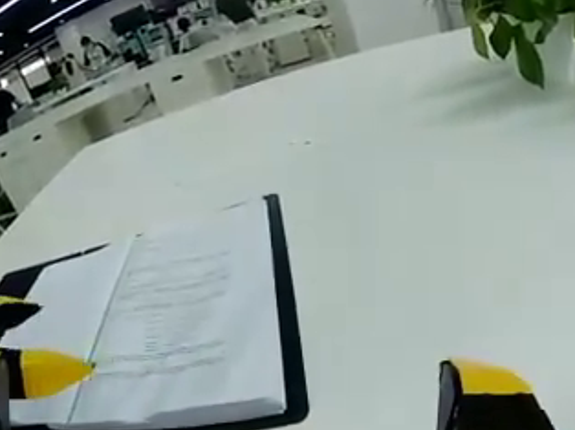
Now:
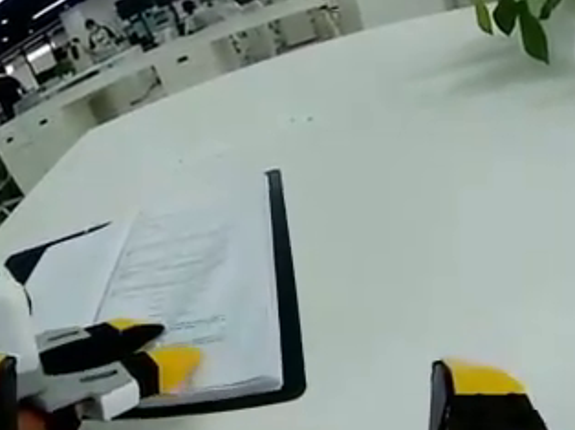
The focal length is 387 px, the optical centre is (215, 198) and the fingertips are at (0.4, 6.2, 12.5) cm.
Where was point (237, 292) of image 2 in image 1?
[238, 315]
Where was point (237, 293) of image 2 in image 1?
[237, 317]
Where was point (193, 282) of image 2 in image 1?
[193, 305]
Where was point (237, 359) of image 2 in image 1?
[238, 382]
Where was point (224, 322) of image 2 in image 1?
[225, 346]
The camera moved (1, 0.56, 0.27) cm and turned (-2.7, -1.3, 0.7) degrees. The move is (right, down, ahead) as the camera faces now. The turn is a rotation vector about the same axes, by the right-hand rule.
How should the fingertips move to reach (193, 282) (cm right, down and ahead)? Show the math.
Match in image 1: (193, 305)
Lens distortion: too large to triangulate
Depth by eye ≈ 35.9 cm
Right of the camera ≈ -2.1 cm
Down from the camera ≈ 8.0 cm
From the fingertips = (right, down, depth) - fingertips = (-2.1, 8.0, 35.9) - (0.4, 6.2, 12.5) = (-2.5, 1.8, 23.4) cm
Between the fingers? no
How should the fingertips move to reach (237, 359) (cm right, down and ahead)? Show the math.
Match in image 1: (238, 382)
Lens distortion: too large to triangulate
Depth by eye ≈ 26.0 cm
Right of the camera ≈ 1.6 cm
Down from the camera ≈ 11.6 cm
From the fingertips = (right, down, depth) - fingertips = (1.6, 11.6, 26.0) - (0.4, 6.2, 12.5) = (1.2, 5.4, 13.5) cm
Between the fingers? no
